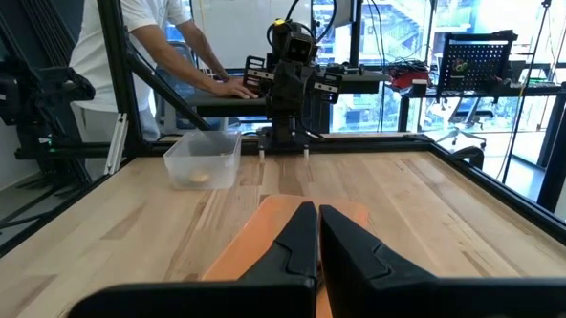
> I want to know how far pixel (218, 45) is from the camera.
Roughly 10.5 feet.
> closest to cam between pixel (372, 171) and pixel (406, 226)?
Pixel (406, 226).
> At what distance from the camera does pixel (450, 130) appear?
Roughly 11.3 feet.
